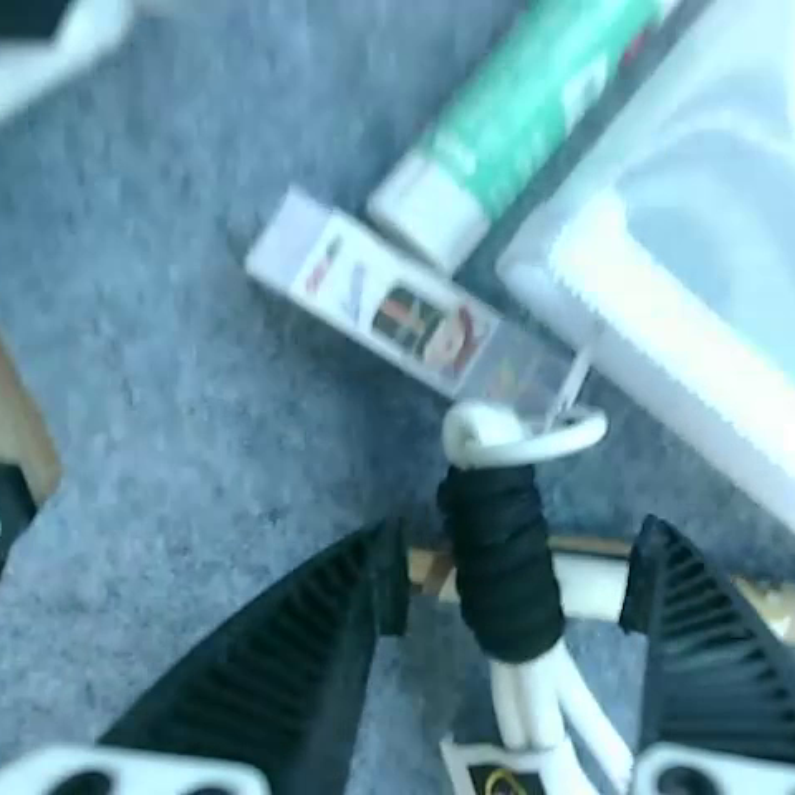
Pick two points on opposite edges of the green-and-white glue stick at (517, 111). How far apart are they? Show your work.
True size ≈ 2.0 cm
Edges: (474, 75), (558, 145)
Size in the image = √((558 - 474)² + (145 - 75)²) = 109 px
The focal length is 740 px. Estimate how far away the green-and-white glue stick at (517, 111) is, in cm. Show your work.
Distance from the camera = focal length · true size / size in the image = 740 · 2.0 / 109 = 13.6 cm
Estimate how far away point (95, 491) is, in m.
0.140
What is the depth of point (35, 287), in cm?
13.9
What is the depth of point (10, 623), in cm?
14.0
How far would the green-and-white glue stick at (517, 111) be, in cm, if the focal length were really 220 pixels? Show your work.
Distance from the camera = focal length · true size / size in the image = 220 · 2.0 / 109 = 4.0 cm
